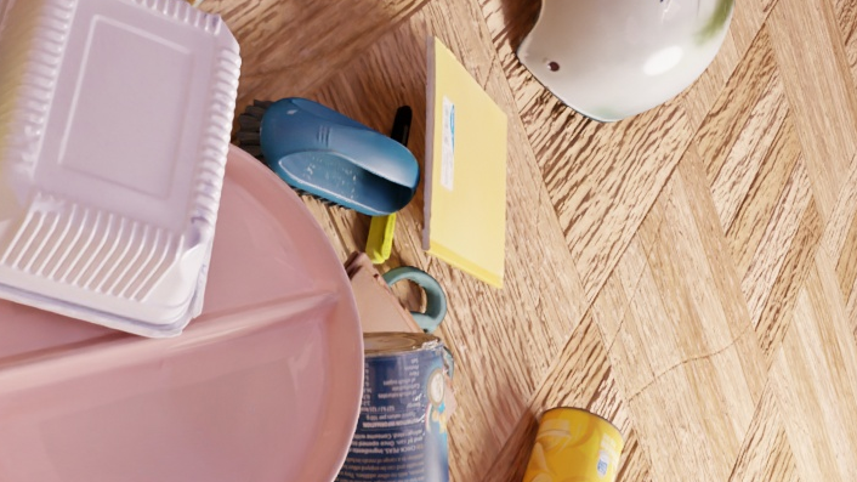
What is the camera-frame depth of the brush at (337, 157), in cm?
70.1
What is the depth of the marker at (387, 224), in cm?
78.6
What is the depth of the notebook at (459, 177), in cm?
81.1
